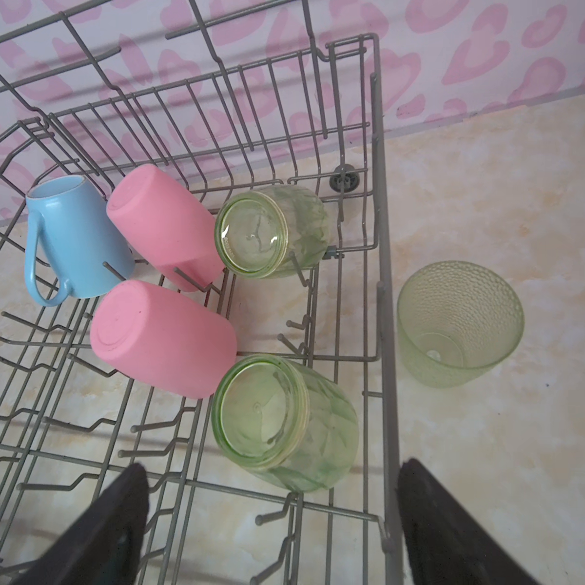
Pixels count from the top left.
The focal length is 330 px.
In pixel coordinates where y counts downward from the top row, which of the light-blue handled mug located at x=74, y=232 or the opaque pink tumbler located at x=159, y=336 has the smaller y value? The light-blue handled mug.
To find the opaque pink tumbler located at x=159, y=336 in a copy of this photo flipped top-to-bottom, should you look on the right or left? Left.
